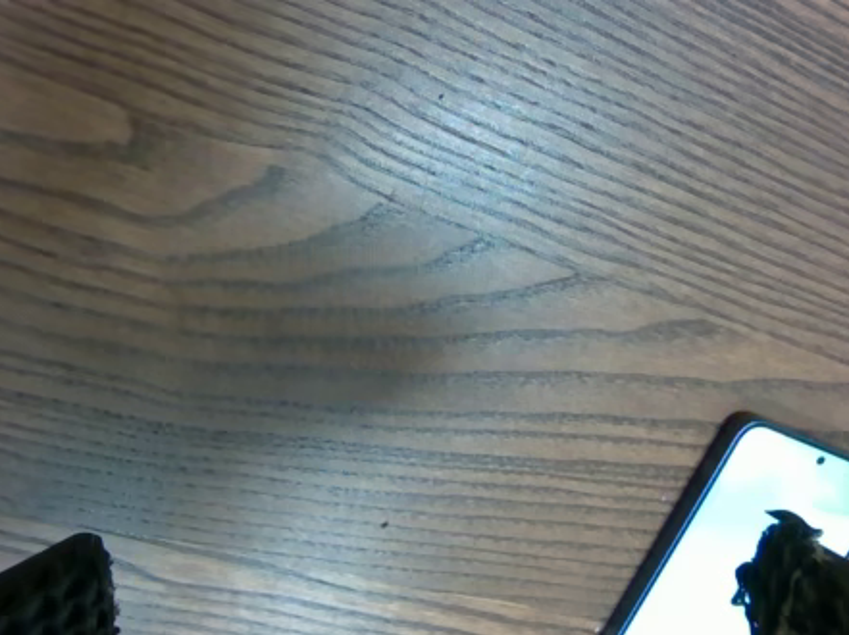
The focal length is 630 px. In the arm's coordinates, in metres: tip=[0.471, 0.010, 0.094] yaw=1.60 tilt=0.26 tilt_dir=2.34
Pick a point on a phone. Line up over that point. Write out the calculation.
Phone: pixel (717, 574)
Going straight down, the gripper lands at: (349, 365)
Gap right in the picture ~ 0.135 m
Gap up in the picture ~ -0.086 m
Picture right, in the arm's axes = (cos(yaw), sin(yaw)) = (cos(1.60), sin(1.60)) = (-0.029, 1.000)
Picture up, in the arm's axes = (-sin(yaw), cos(yaw)) = (-1.000, -0.029)
Move = gap right * picture right + gap up * picture up = 0.135 * (-0.029, 1.000) + (-0.086) * (-1.000, -0.029) = (0.082, 0.137) m
Goal = tip + move = (0.471, 0.010) + (0.082, 0.137) = (0.553, 0.147) m
Length of the move = sqrt(0.082**2 + 0.137**2) = 0.160 m
Lined up before the move (within 0.02 m)? 0.160 >= 0.02, so no
